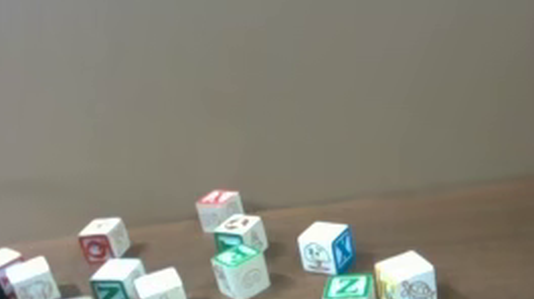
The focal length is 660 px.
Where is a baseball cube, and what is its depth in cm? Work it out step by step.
Position in the image: (326, 249)
Edge pixels: (300, 248), (352, 248)
Size in the image = 352 - 300 = 52 px
Actual size ~ 4.1 cm
Distance from the camera = focal length * actual size / size in the image = 660 * 4.1 / 52 = 52.0 cm
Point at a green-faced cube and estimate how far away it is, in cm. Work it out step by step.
Position in the image: (241, 271)
Edge pixels: (233, 246), (248, 297)
Size in the image = sqrt((248 - 233)**2 + (297 - 246)**2) = 53 px
Actual size ~ 4.0 cm
Distance from the camera = focal length * actual size / size in the image = 660 * 4.0 / 53 = 49.8 cm
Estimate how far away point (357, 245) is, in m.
0.55
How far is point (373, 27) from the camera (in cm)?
56.0
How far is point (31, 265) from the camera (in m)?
0.53
